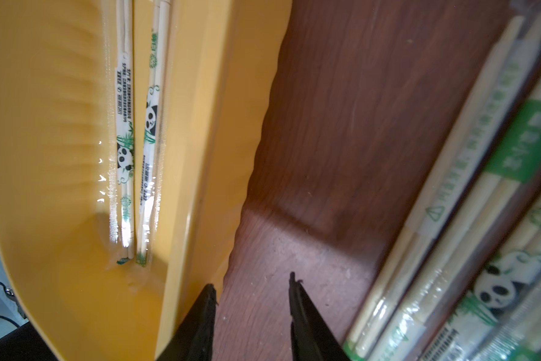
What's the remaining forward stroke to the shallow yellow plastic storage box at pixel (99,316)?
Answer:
0.023 m
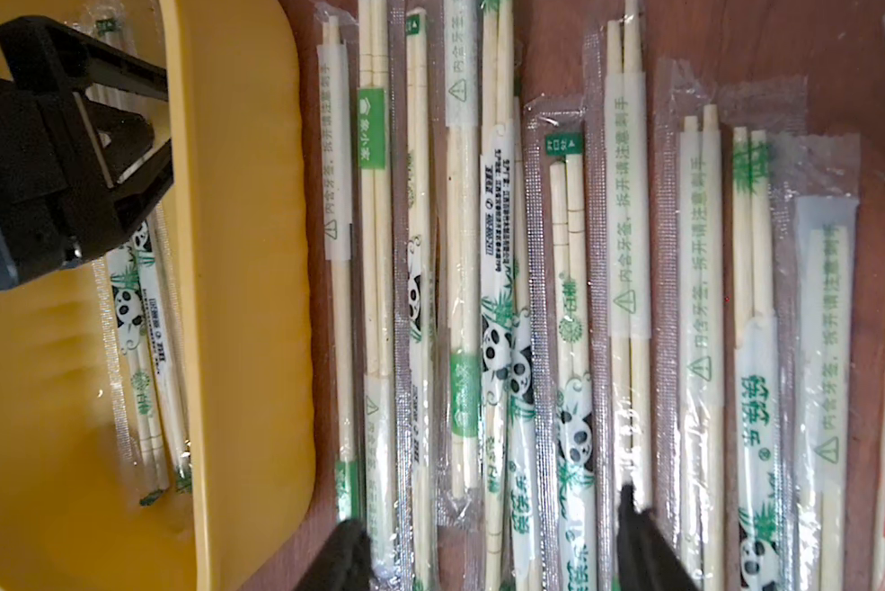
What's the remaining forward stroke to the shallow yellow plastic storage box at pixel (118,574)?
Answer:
0.094 m
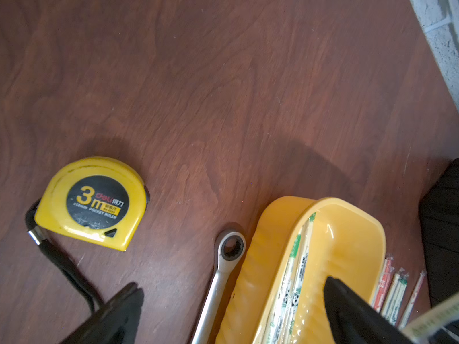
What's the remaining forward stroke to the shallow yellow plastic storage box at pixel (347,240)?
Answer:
0.118 m
